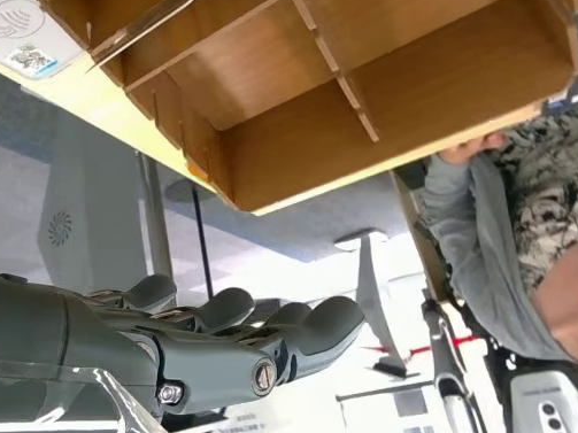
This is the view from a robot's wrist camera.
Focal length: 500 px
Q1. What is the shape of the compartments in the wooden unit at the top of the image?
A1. Rectangular

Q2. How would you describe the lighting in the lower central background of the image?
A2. The lower central background is very bright and appears overexposed.

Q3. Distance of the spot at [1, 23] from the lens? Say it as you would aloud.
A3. twenty-six centimetres

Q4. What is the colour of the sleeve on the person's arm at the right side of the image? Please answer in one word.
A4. Grey

